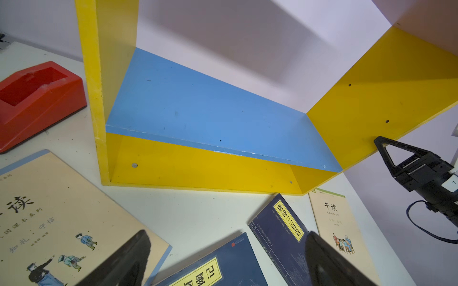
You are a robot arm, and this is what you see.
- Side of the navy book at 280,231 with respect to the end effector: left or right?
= right
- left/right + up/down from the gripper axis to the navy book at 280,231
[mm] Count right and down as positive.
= (125, 248)
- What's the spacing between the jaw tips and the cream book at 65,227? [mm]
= 269
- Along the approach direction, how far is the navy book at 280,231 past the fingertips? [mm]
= 188
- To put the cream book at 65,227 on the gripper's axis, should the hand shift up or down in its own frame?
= down
